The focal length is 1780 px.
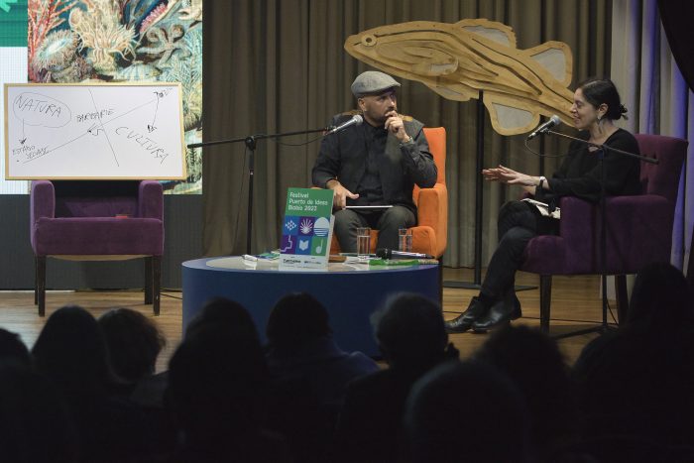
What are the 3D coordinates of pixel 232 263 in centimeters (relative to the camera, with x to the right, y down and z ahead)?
(-46, 13, 711)

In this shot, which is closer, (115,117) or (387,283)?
(387,283)

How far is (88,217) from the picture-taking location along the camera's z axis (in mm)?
9940

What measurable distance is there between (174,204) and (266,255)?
13.2 ft

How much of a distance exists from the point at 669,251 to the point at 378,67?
180 inches

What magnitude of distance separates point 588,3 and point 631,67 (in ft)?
8.63

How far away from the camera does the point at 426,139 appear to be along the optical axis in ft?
30.3

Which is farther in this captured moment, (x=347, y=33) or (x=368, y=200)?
(x=347, y=33)

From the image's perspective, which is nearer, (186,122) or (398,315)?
(398,315)

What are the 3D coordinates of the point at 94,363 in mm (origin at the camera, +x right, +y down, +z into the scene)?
(-440, 230, 3100)

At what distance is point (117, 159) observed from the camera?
10.4 meters

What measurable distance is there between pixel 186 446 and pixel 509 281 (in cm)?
534

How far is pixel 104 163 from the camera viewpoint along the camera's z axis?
1038 cm

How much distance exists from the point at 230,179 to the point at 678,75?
456 centimetres

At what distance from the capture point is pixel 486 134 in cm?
1301

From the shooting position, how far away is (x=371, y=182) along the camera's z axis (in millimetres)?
9009

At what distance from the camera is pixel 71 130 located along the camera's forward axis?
411 inches

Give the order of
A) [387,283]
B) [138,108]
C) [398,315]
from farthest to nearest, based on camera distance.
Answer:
[138,108] > [387,283] > [398,315]

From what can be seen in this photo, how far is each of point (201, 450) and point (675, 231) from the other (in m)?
7.39

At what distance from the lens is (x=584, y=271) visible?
7590 mm

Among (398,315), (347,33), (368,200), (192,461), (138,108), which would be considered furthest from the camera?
(347,33)

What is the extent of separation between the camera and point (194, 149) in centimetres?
1256

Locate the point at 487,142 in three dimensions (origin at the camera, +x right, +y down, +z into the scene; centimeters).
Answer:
(103, -65, 1301)
